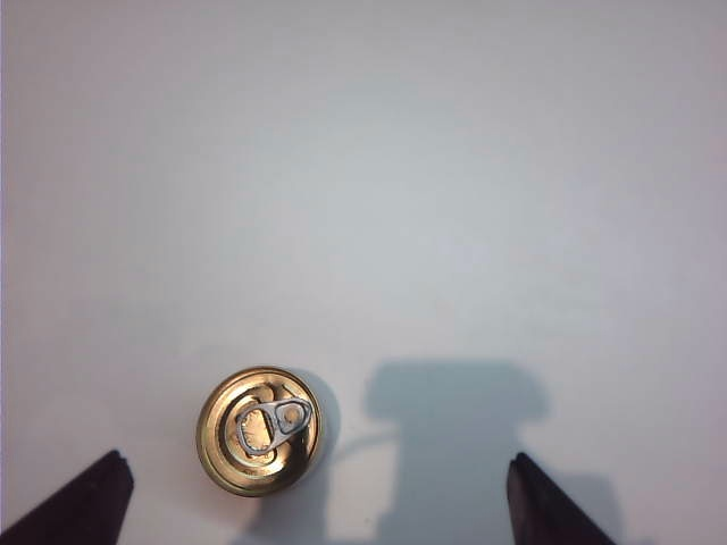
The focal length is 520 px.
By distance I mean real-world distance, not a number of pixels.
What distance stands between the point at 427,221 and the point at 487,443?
12.1 cm

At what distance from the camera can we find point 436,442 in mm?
250

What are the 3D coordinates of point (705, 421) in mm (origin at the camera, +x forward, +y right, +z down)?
(248, 161, 72)

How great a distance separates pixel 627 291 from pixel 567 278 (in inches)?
1.21

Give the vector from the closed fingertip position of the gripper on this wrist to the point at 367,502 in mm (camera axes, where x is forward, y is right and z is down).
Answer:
(147, 8, 71)

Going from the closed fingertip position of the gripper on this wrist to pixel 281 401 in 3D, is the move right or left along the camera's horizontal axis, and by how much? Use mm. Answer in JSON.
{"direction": "left", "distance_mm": 30}

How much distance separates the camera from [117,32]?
0.354 metres

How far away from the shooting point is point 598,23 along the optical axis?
33.8cm

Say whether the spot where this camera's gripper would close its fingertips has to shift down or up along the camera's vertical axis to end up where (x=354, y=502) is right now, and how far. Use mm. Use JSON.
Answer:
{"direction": "down", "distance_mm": 71}

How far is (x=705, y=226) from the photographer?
283mm

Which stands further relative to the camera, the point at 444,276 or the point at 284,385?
the point at 444,276

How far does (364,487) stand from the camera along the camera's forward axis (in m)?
0.245

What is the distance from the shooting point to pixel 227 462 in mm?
217

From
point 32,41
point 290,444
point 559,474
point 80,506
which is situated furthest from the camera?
point 32,41

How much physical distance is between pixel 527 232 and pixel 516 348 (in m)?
0.066

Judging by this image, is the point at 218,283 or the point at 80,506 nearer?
the point at 80,506

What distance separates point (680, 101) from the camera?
31.3cm

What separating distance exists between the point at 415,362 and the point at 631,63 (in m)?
0.234

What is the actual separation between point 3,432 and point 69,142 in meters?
0.173

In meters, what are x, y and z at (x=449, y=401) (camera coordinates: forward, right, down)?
(0.257, 0.039, 0.065)

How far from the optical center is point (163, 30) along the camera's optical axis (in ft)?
1.157

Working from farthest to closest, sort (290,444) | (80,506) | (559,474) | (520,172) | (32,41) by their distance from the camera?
(32,41) → (520,172) → (559,474) → (290,444) → (80,506)

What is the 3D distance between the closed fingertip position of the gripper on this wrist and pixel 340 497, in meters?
0.164

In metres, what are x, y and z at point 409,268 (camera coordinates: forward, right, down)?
(0.282, 0.022, -0.001)

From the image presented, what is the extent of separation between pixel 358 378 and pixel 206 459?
8.1 cm

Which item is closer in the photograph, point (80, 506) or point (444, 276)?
point (80, 506)

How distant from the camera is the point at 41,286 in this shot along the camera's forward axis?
289 mm
